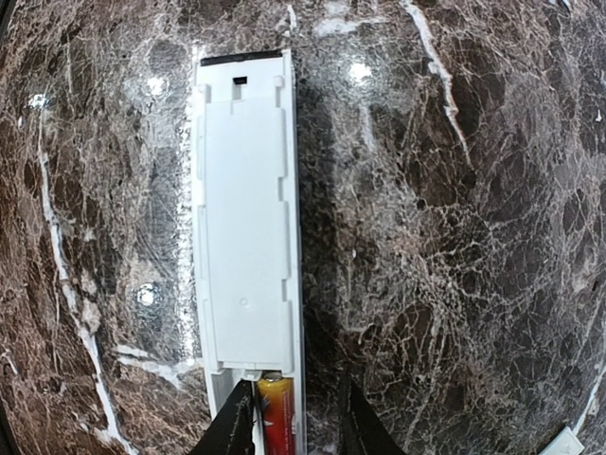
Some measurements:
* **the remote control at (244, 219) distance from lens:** 84 mm.
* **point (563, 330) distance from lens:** 98 mm.
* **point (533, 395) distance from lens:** 100 mm.
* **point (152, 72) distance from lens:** 109 mm.
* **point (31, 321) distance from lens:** 119 mm.
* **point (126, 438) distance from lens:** 116 mm.
